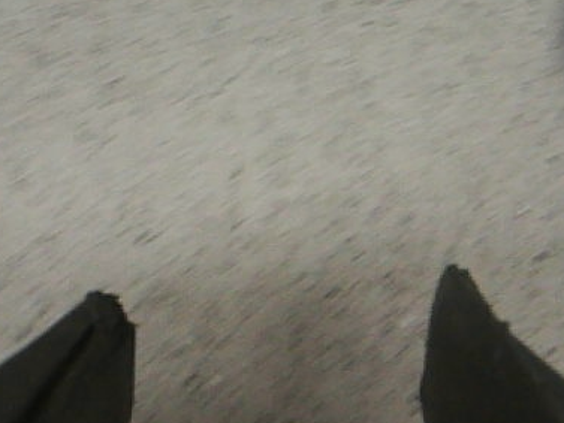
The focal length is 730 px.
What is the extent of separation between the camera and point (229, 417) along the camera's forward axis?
23.6cm

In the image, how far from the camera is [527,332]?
0.801 feet

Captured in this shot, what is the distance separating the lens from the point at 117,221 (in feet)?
0.841

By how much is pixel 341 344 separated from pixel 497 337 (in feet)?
0.475

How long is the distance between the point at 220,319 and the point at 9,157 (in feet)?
0.316

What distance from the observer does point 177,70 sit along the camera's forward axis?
0.274 metres

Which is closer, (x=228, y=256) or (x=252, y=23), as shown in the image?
(x=228, y=256)

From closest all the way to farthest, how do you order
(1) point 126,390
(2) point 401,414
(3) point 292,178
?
1. (1) point 126,390
2. (2) point 401,414
3. (3) point 292,178

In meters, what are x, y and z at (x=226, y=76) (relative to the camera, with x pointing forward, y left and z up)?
(0.273, 0.021, 0.050)

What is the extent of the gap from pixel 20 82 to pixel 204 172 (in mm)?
78

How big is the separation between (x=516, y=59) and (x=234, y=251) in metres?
0.129

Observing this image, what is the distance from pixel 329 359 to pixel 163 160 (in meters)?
0.091

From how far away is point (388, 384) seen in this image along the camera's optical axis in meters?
0.239

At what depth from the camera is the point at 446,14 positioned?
0.921 ft

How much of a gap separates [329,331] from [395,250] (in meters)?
0.036

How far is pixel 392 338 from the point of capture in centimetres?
24.3

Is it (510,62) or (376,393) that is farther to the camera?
(510,62)

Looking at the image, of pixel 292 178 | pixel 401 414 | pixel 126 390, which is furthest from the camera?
pixel 292 178

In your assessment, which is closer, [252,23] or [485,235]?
[485,235]

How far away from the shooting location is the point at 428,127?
26.6 centimetres

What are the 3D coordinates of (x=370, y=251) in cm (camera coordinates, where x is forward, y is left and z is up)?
(25.3, -3.0, -1.4)

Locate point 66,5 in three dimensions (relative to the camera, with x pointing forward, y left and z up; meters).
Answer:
(0.283, 0.083, 0.080)

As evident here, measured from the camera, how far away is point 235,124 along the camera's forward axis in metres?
0.267
